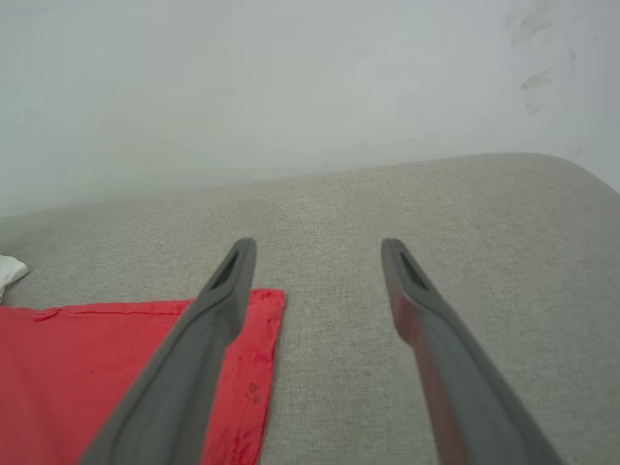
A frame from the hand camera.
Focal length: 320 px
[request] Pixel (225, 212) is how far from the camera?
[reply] 36.3 cm
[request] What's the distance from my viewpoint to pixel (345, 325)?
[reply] 22.6 cm
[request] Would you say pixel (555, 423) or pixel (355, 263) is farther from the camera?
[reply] Pixel (355, 263)
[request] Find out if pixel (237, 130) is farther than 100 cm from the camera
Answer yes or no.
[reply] No
